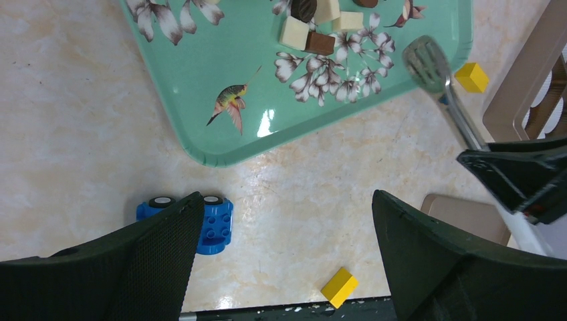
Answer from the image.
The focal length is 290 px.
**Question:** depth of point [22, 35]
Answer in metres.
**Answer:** 0.222 m

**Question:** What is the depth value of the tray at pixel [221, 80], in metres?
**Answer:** 0.293 m

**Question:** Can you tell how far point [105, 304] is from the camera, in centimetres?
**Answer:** 6.9 cm

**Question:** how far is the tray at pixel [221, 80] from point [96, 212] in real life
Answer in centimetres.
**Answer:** 17.5 cm

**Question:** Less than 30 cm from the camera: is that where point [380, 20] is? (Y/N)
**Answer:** N

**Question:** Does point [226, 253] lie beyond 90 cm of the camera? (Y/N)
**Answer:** N

